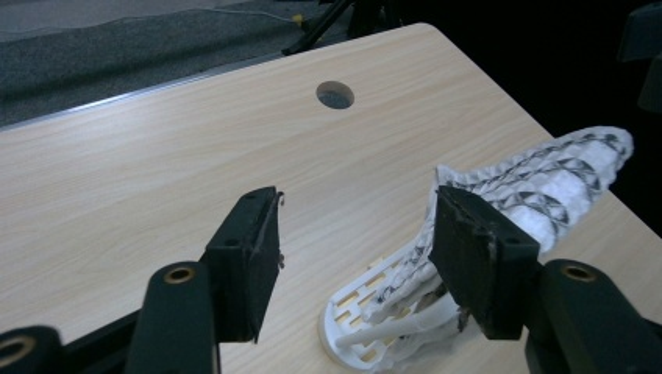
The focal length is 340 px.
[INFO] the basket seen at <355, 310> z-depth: 28.5 centimeters
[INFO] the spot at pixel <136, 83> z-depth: 116.9 centimeters
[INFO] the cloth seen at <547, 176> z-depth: 15.3 centimeters
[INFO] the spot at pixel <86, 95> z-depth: 110.0 centimeters
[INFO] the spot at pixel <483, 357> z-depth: 29.9 centimeters
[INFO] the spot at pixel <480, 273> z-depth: 7.5 centimeters
